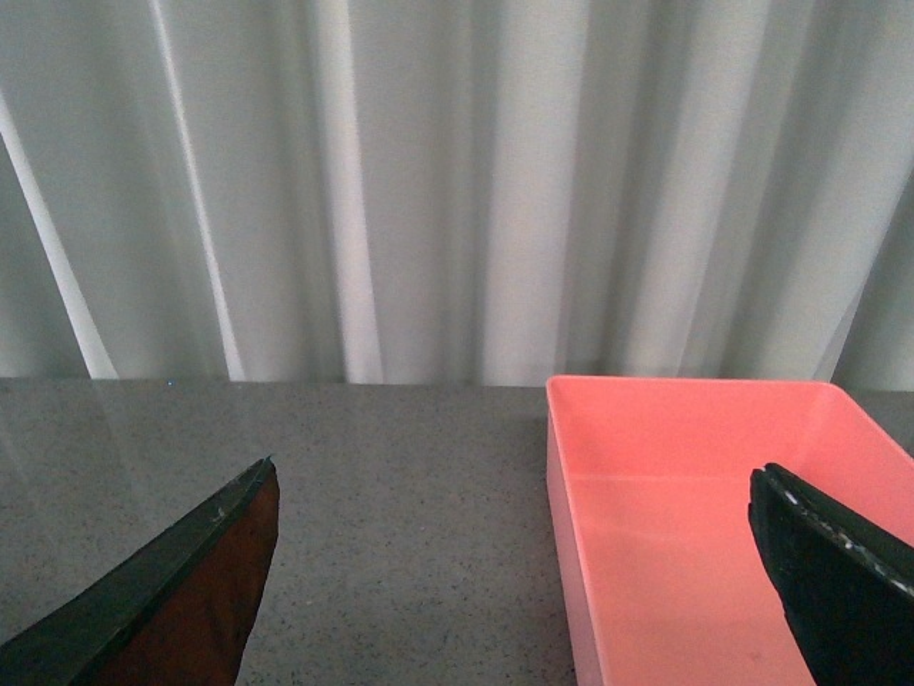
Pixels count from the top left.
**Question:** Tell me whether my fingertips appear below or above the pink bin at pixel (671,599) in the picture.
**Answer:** Above

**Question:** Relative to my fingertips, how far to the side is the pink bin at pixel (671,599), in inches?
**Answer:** Right by 5.7in

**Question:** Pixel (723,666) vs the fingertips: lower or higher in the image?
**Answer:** Lower

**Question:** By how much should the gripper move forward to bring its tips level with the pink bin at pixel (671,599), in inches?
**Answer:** 7.4in

